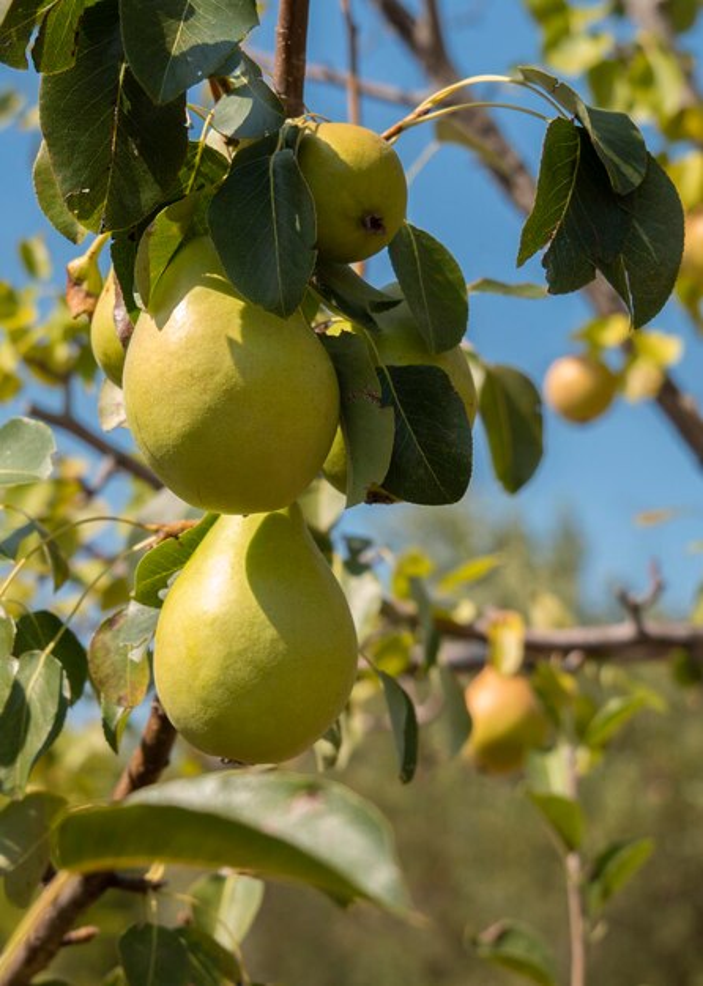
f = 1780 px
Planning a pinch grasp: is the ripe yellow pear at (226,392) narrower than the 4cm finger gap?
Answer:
no
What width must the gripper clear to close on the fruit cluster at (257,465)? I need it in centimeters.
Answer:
10.7cm
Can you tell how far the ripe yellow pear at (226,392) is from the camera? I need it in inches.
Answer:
21.6in
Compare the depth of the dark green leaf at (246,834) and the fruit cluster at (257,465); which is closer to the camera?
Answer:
the dark green leaf
